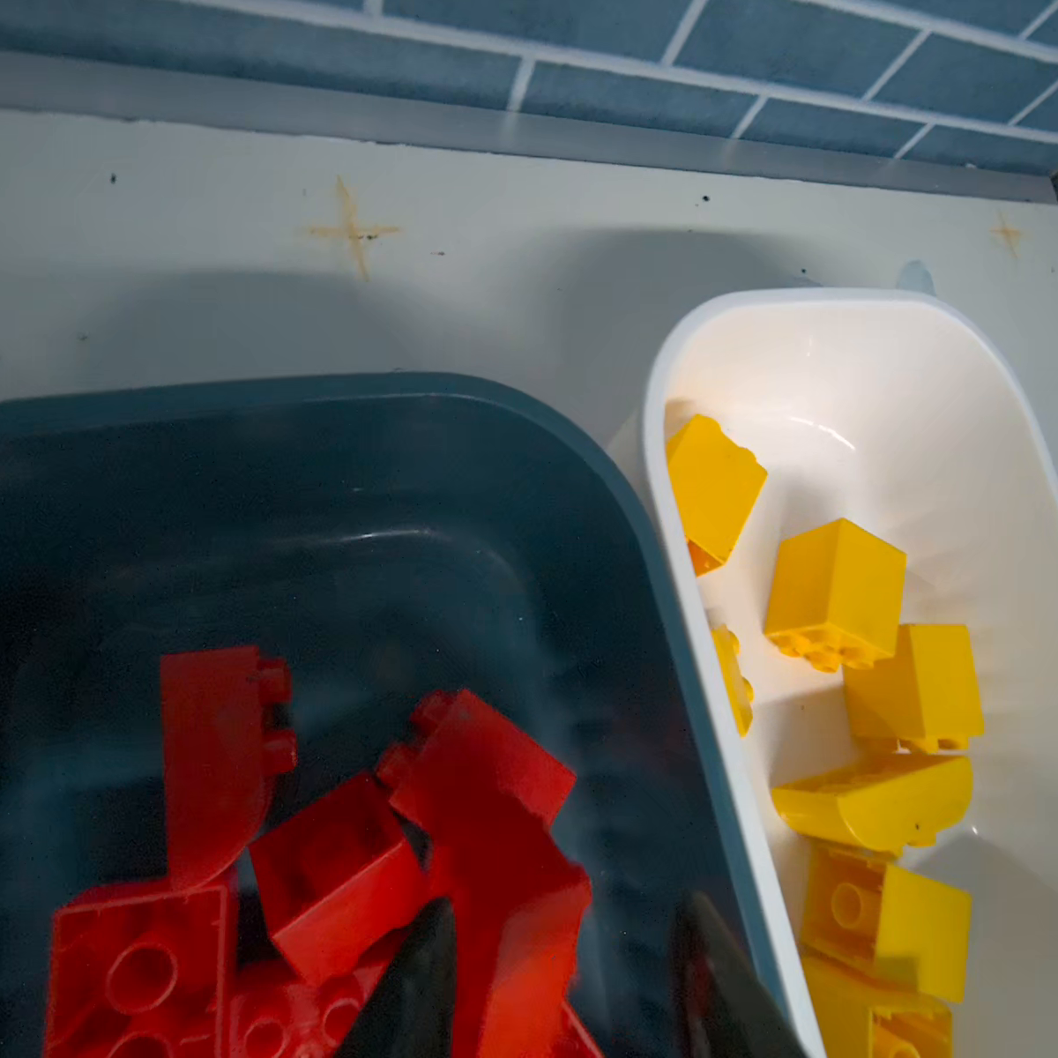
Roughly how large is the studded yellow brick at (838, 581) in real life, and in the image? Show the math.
True span ≈ 5.4 cm
Endpoints: (824, 671), (849, 521)
Span in the image = √((849 - 824)² + (671 - 521)²) = 152 px
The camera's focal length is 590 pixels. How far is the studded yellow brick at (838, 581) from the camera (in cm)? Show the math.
Distance = focal length · true span / span in the image = 590 · 5.4 / 152 = 21.0 cm
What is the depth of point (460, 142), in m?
0.23
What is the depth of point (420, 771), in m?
0.14
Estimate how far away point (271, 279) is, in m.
0.19
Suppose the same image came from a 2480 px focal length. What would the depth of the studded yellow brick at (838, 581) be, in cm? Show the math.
Distance = focal length · true span / span in the image = 2480 · 5.4 / 152 = 88.1 cm
